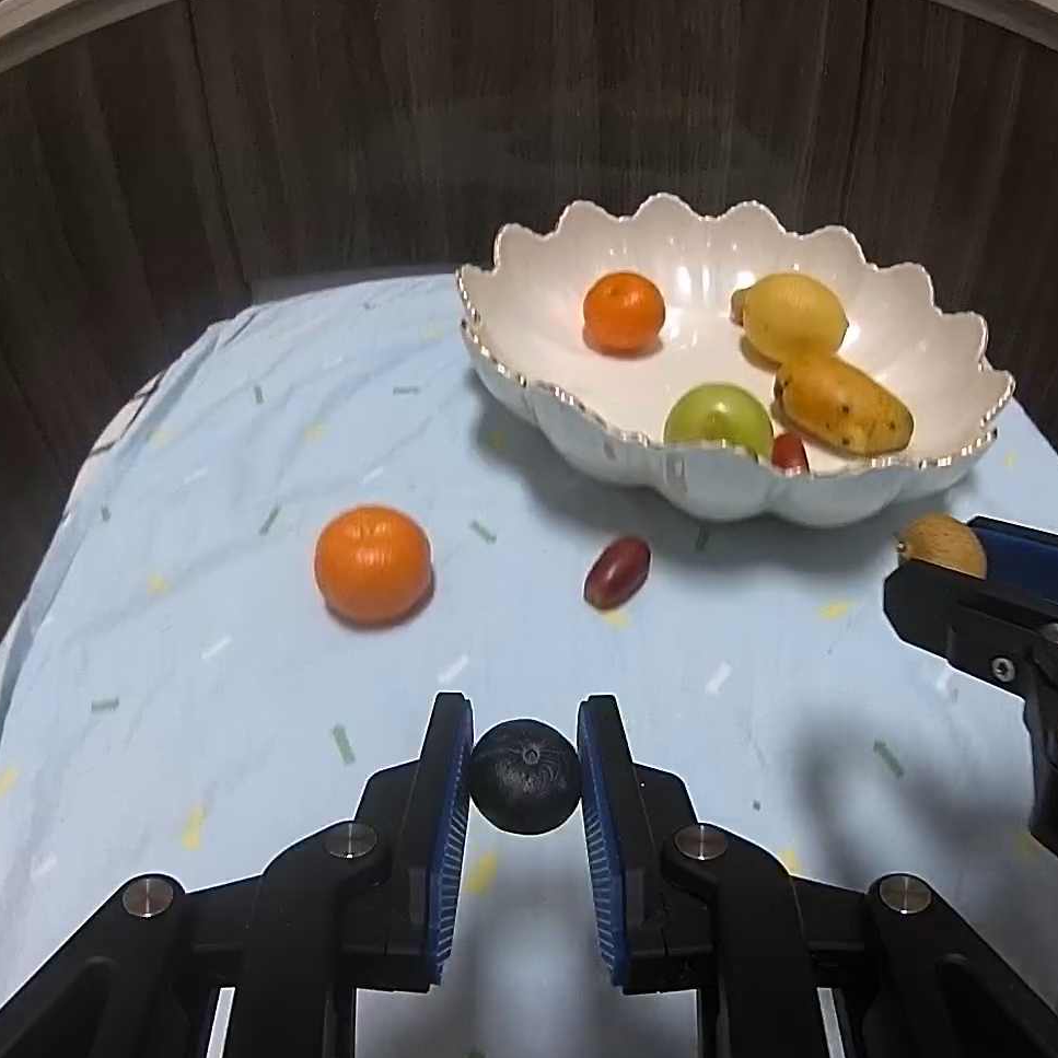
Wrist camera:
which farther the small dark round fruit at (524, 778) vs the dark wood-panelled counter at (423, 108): dark wood-panelled counter
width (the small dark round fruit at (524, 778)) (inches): 0.8
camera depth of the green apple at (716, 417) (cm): 26.5
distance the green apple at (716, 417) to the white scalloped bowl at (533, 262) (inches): 6.7
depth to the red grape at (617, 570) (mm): 256
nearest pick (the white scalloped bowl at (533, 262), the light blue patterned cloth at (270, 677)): light blue patterned cloth
